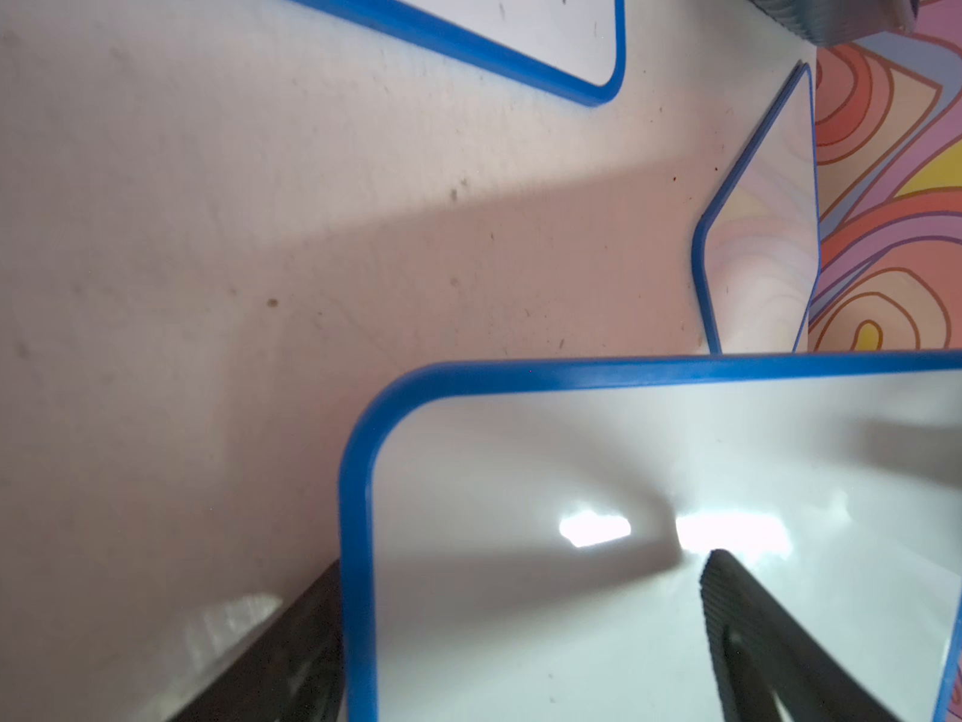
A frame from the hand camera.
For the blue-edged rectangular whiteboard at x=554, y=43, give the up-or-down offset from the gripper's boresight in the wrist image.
Nudge it 11.3 cm up.
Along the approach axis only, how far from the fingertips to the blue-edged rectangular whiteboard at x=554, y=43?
About 9.4 cm along the axis.
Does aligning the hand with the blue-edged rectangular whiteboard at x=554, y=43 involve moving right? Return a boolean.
true
